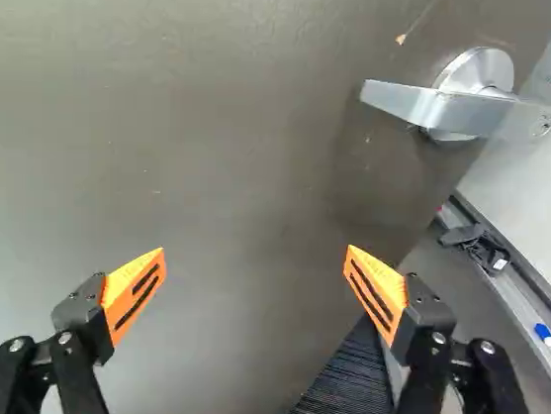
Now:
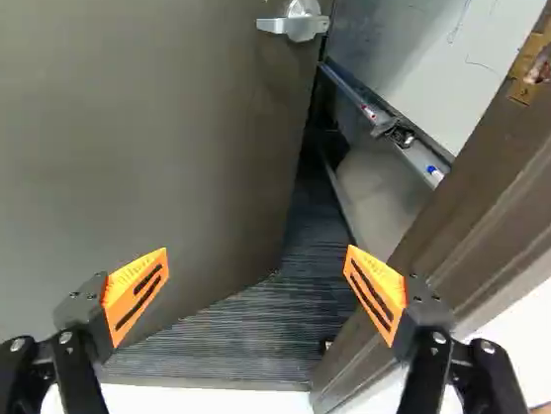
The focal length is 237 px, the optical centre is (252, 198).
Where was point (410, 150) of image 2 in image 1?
[502, 281]
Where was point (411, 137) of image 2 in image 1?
[503, 260]
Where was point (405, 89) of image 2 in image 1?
[493, 187]
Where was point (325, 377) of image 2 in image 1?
out of view
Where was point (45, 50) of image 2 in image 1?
out of view
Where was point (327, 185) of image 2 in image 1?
hidden
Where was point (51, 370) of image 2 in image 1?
on the gripper
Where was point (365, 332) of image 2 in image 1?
out of view
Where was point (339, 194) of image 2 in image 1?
hidden
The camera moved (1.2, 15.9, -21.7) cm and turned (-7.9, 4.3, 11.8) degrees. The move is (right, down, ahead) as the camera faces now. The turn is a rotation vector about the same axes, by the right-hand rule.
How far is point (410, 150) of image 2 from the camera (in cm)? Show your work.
Same point in image 1: (502, 281)
Lens distortion: too large to triangulate
Estimated depth ≈ 80.0 cm
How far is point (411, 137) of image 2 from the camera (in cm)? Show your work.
Same point in image 1: (503, 260)
Lens distortion: too large to triangulate
Estimated depth ≈ 80.9 cm
